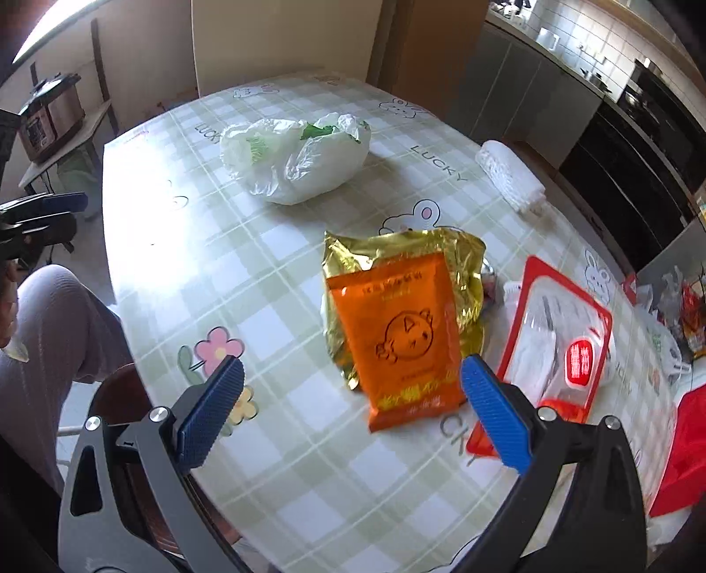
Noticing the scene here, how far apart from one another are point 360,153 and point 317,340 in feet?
0.580

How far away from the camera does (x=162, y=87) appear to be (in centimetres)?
72.0

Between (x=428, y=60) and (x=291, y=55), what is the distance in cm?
41.7

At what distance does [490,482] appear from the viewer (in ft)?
0.526

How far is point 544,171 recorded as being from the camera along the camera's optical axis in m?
1.455

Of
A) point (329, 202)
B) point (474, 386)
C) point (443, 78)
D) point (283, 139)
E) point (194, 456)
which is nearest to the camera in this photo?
point (194, 456)

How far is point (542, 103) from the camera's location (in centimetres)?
116.9

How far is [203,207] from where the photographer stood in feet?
0.833

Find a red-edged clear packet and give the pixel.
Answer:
[556,348]

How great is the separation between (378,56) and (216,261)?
75.9 centimetres

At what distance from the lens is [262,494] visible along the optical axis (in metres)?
0.140

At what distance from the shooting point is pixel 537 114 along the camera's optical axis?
1272 mm

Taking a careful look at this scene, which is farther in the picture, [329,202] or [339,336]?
[329,202]

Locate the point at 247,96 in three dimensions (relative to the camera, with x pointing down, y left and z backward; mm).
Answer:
(-361, 206, -405)

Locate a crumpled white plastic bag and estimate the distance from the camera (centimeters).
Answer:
(296, 154), 22.0 centimeters

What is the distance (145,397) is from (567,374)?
1.131ft

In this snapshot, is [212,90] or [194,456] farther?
[212,90]

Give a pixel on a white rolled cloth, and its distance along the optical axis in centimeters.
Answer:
(510, 176), 31.1 centimeters

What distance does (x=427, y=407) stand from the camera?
0.170 meters

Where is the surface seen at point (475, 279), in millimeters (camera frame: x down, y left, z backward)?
(-3, -96, -200)
